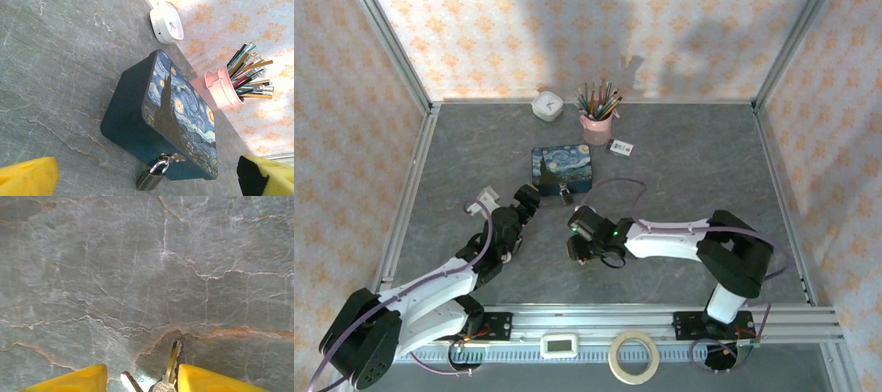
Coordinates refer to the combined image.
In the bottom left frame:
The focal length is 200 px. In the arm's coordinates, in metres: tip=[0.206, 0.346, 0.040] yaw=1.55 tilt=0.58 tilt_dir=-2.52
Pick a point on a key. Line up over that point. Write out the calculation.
Key: pixel (172, 361)
Going straight down, the gripper lands at: (157, 360)
Gap right in the image ≈ 0.009 m
Gap up in the image ≈ 0.001 m
Image right, in the arm's axes = (cos(yaw), sin(yaw)) = (cos(1.55), sin(1.55)) = (0.021, 1.000)
Image up, in the arm's axes = (-sin(yaw), cos(yaw)) = (-1.000, 0.021)
Move = gap right × image right + gap up × image up = 0.009 × (0.021, 1.000) + 0.001 × (-1.000, 0.021) = (-0.001, 0.009) m
Goal = tip + move = (0.206, 0.346) + (-0.001, 0.009) = (0.205, 0.355) m
Distance to move = √((-0.001)² + 0.009²) = 0.009 m
Lined up to begin with (within 0.02 m)? 0.009 < 0.02, so yes
